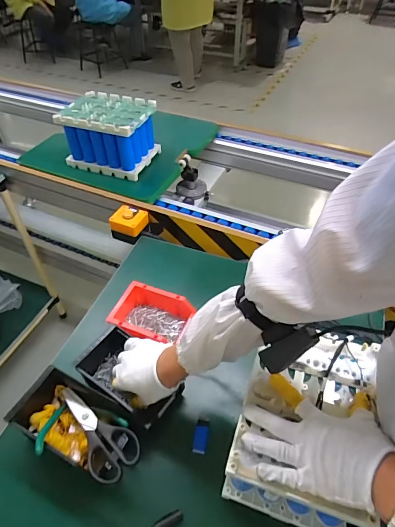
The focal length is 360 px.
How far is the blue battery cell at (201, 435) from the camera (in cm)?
59.6
